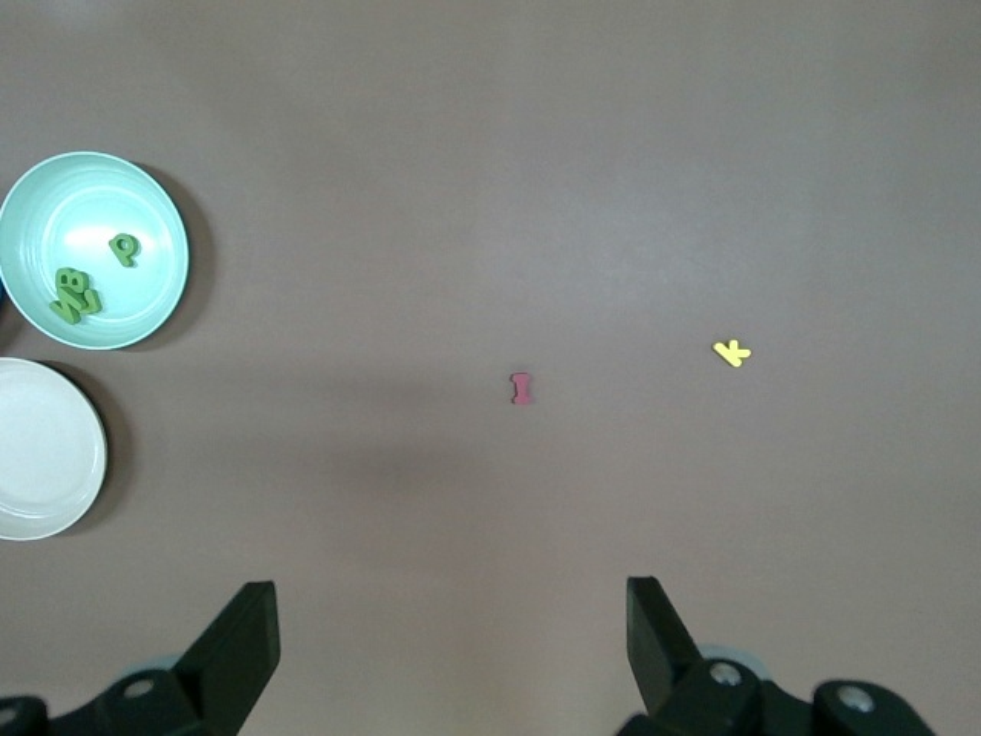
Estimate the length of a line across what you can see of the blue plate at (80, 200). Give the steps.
Real span ≈ 19.8 cm
Opposite edges: (94, 152), (94, 348)
Span in the image = 348 - 152 = 196 px
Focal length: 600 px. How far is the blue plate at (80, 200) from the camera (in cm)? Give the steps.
Distance = focal length × real span / span in the image = 600 × 19.8 / 196 = 60.6 cm
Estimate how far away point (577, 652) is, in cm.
65.8
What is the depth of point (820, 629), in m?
0.646
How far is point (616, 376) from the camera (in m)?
0.621
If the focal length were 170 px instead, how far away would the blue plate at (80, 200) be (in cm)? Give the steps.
Distance = focal length × real span / span in the image = 170 × 19.8 / 196 = 17.2 cm
